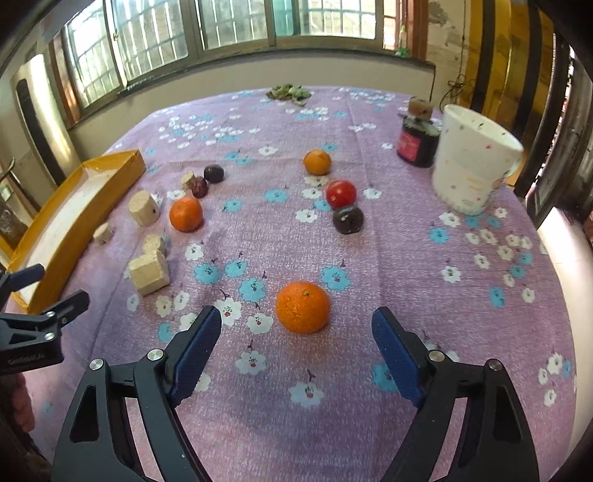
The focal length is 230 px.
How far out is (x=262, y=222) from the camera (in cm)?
21.6

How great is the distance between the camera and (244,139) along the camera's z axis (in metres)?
0.333

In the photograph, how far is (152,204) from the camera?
0.223 metres

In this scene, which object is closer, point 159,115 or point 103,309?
point 103,309

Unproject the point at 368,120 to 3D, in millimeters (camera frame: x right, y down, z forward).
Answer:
(141, -242, 368)

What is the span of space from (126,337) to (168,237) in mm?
112

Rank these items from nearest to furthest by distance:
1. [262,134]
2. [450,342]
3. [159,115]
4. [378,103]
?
1. [450,342]
2. [262,134]
3. [378,103]
4. [159,115]

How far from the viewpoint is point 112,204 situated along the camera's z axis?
25.9cm

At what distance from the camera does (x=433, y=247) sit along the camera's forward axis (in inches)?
7.25

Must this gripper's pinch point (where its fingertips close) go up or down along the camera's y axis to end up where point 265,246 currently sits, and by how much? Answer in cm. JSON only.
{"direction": "up", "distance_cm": 3.7}

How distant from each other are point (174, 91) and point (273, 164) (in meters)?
1.338

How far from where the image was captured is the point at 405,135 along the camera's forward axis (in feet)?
0.821

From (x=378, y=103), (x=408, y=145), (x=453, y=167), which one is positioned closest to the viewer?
(x=453, y=167)

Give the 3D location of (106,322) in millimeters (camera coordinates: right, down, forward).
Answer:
(-180, 71, 155)

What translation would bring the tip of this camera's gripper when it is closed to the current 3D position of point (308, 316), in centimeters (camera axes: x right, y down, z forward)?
(0.8, 0.4, 0.3)

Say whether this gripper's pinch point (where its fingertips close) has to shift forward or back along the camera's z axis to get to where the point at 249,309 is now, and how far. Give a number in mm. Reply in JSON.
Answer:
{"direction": "forward", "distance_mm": 35}

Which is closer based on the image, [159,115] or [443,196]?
[443,196]

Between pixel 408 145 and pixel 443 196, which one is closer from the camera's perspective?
pixel 443 196

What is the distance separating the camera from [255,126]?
1.202 feet

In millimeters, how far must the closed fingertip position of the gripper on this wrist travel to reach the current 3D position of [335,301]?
44

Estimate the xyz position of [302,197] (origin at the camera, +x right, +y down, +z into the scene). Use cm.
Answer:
(0.9, -5.2, 23.5)

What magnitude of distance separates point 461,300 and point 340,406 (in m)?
0.128

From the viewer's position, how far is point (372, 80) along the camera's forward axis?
948 mm

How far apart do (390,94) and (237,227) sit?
22.91 inches

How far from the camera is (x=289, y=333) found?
150 millimetres

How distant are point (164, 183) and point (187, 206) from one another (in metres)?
0.124

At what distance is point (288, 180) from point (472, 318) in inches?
9.26
